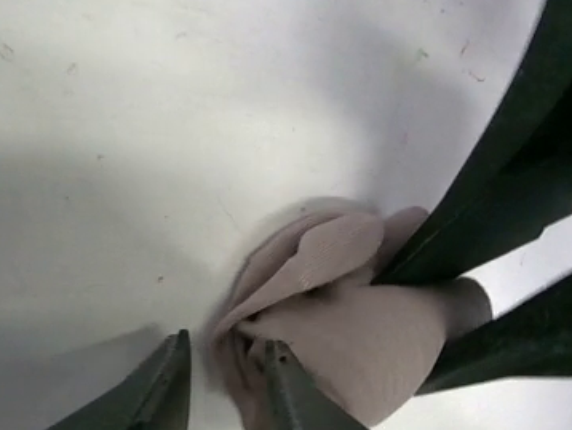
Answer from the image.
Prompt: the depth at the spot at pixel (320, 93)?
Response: 19.6 centimeters.

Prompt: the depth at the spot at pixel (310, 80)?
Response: 19.2 centimeters.

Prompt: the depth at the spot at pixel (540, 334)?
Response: 15.1 centimeters.

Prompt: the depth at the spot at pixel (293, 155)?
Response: 19.0 centimeters.

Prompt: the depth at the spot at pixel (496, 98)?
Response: 28.2 centimeters.

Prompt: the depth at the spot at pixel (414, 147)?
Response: 23.9 centimeters.

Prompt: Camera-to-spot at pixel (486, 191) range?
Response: 16.7 centimeters.

